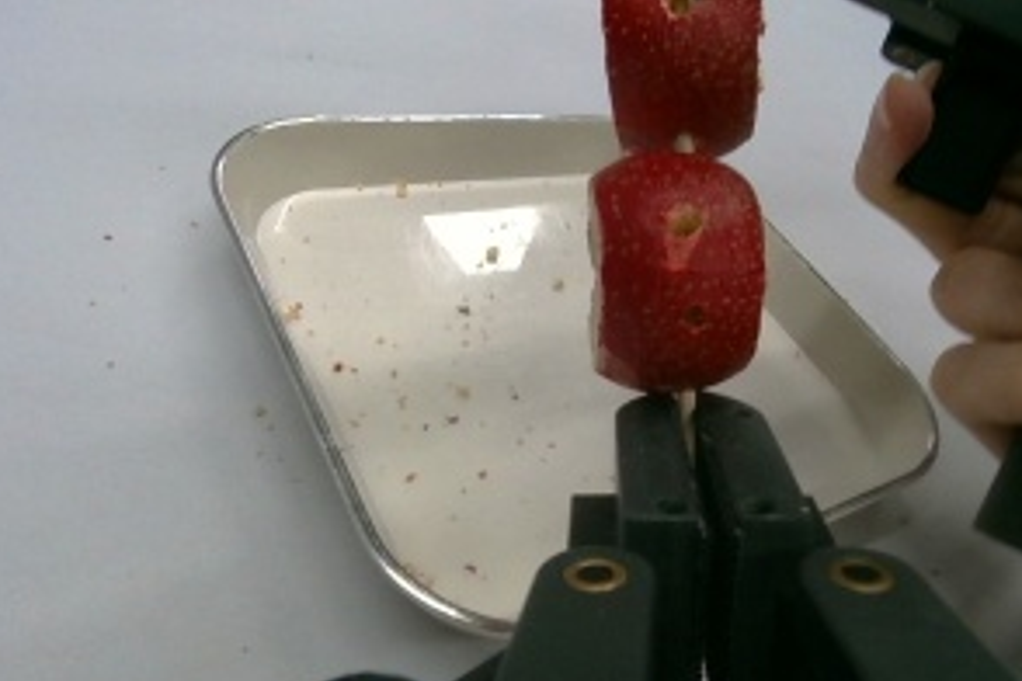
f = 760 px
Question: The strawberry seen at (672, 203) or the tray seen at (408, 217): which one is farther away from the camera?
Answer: The tray.

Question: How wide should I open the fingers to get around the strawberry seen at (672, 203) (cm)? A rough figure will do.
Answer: 2 cm.

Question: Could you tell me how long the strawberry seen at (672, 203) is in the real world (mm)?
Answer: 28 mm.

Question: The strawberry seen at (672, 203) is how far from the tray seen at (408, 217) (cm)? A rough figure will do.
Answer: 14 cm.

